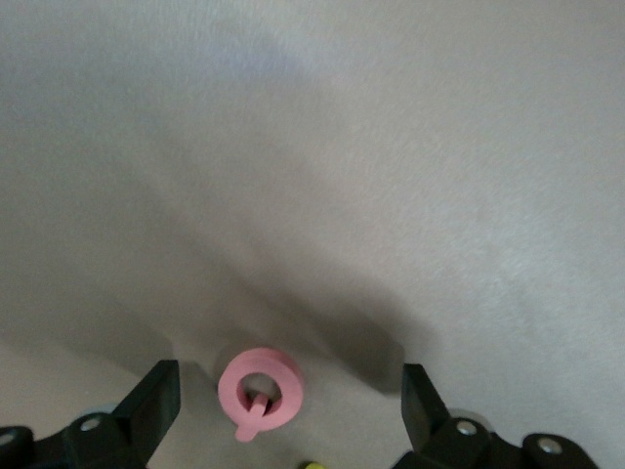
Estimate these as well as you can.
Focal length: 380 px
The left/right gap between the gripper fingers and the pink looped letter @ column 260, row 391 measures 1.2 cm left.
